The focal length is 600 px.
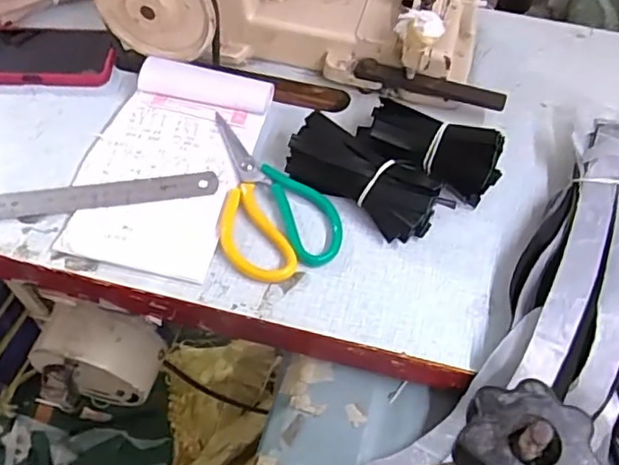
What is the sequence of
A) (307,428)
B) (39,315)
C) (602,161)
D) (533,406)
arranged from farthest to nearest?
(39,315), (602,161), (307,428), (533,406)

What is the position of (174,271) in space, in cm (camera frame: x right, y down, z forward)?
(-11.3, 3.2, 50.6)

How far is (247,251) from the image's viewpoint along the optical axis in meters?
0.526

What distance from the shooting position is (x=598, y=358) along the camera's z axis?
1.422 ft

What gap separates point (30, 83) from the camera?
63.4 centimetres

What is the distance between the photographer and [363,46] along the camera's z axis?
2.097 ft

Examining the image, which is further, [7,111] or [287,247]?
[7,111]

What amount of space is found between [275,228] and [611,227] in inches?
11.17

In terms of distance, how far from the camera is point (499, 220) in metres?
0.556

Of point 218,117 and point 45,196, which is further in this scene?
point 218,117

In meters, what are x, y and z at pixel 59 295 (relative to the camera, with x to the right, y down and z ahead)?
(-0.220, 0.056, 0.536)

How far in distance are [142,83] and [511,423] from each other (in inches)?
20.68

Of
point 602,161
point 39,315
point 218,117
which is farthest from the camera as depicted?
point 39,315

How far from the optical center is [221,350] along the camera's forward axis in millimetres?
1015

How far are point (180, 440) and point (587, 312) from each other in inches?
32.55

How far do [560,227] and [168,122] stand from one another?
377mm

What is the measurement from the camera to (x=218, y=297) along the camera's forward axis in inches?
19.47

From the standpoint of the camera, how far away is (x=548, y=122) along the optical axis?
642 millimetres

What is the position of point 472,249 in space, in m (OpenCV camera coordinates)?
(0.146, 0.015, 0.534)

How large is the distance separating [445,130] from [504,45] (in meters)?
0.247

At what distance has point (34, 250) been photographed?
515 millimetres

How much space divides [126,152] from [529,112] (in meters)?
0.436
